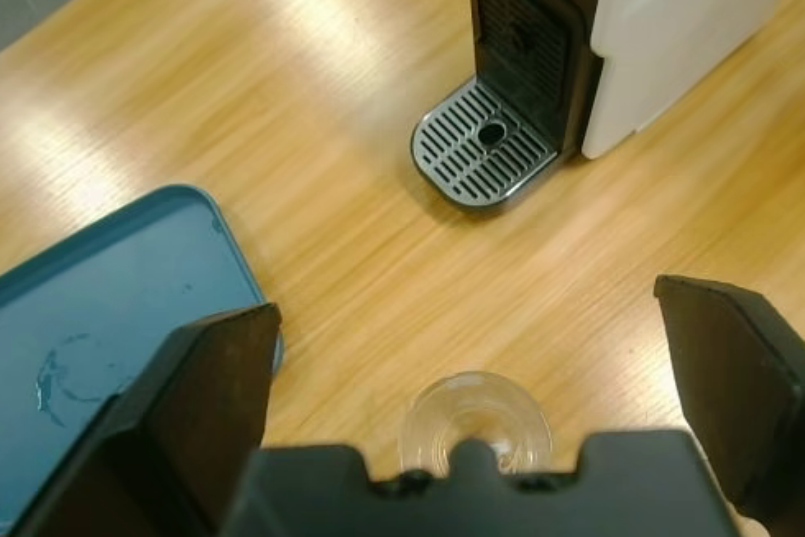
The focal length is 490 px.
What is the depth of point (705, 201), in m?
0.331
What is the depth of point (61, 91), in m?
0.389
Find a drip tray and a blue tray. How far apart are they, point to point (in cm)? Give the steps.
Drip tray: pixel (475, 146), depth ≈ 32.3 cm
Blue tray: pixel (55, 335), depth ≈ 33.4 cm
Difference in the image plane ≈ 31.6 cm
Depth difference = 33.4 - 32.3 = 1.1 cm
Total distance = sqrt(difference in the image plane^2 + depth difference^2) = sqrt(31.6^2 + 1.1^2) = 31.6 cm
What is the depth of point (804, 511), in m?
0.078
